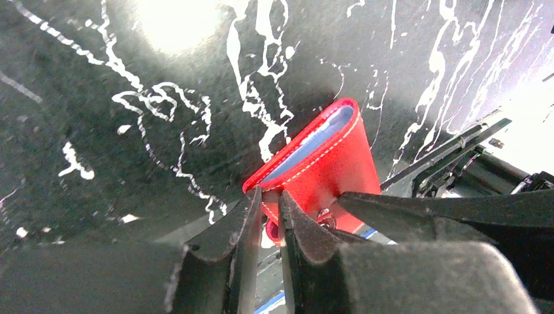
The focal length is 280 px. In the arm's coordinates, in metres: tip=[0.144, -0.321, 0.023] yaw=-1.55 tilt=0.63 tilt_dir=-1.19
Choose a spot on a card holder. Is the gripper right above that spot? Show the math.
Card holder: pixel (322, 167)
Where the gripper would land: (267, 193)
Offset right in the image ≈ 0.030 m
Offset up in the image ≈ 0.009 m
Image right, in the arm's axes = (cos(yaw), sin(yaw)) = (cos(-1.55), sin(-1.55)) = (0.021, -1.000)
Image up, in the arm's axes = (-sin(yaw), cos(yaw)) = (1.000, 0.021)
Move = offset right · image right + offset up · image up = 0.030 · (0.021, -1.000) + 0.009 · (1.000, 0.021) = (0.010, -0.030) m
Goal = tip + move = (0.144, -0.321) + (0.010, -0.030) = (0.154, -0.351) m
Length of the move = √(0.010² + (-0.030)²) = 0.032 m
Lined up (within 0.02 m)? 0.032 ≥ 0.02, so no
